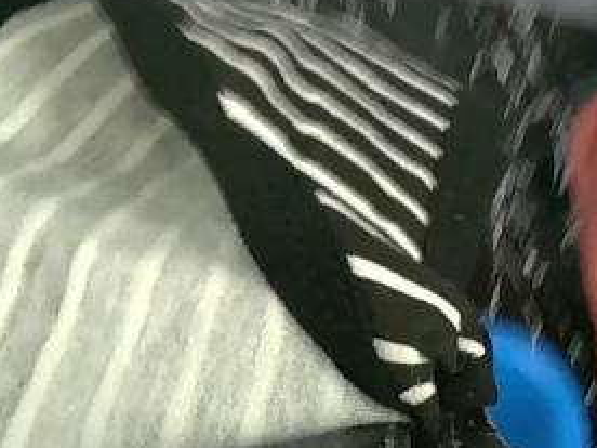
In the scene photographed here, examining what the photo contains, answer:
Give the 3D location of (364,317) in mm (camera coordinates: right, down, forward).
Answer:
(10, 13, 121)

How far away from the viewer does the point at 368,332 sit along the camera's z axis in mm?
120

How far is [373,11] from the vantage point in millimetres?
685

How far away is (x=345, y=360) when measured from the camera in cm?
12.2

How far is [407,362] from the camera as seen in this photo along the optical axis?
11.9 cm

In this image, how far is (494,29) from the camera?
0.729m

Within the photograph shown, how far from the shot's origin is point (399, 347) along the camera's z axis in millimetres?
120

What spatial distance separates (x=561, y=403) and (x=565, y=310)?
0.215m

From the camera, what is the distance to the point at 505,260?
0.587 metres

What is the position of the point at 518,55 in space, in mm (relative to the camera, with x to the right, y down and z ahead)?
(190, -146, 722)

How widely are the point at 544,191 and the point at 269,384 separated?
0.551 m

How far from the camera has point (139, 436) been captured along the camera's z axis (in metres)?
0.125

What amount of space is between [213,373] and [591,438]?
45.7 cm

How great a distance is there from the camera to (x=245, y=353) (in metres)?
0.128

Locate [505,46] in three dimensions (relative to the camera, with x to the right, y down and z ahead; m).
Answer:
(0.179, -0.153, 0.722)
